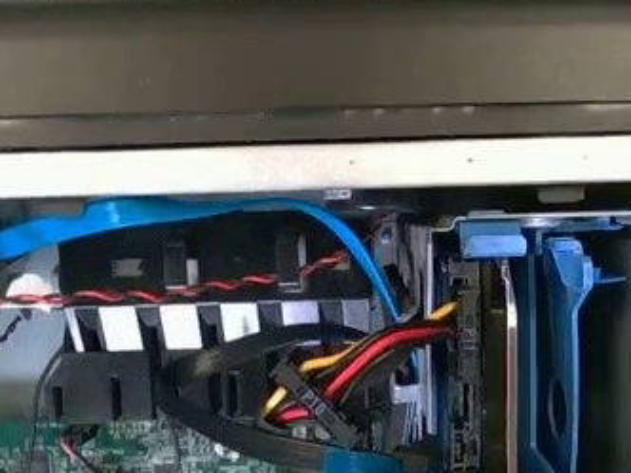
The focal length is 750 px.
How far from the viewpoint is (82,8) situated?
18.6 cm

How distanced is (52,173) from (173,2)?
0.164ft

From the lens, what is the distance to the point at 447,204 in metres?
0.204

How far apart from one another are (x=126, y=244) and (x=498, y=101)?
5.29 inches

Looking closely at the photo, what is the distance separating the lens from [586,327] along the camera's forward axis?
9.96 inches

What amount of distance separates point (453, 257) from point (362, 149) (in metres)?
0.042

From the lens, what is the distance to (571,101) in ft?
0.580

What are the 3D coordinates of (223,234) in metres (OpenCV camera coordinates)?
(-0.030, 0.000, 0.249)

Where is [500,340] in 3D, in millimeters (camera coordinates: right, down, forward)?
(50, 28, 199)

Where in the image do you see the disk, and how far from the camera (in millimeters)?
(476, 384), 199 millimeters

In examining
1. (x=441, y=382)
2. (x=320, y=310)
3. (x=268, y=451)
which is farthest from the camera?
(x=320, y=310)

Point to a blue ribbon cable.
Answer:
(168, 215)

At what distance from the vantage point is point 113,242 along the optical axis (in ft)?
0.828

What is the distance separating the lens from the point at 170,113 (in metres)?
0.181

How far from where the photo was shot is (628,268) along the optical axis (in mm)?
232

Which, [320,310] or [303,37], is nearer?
[303,37]

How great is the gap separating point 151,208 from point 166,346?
0.084 metres

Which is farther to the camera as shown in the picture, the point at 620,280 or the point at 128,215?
the point at 620,280

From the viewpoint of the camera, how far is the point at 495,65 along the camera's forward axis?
17.7 cm
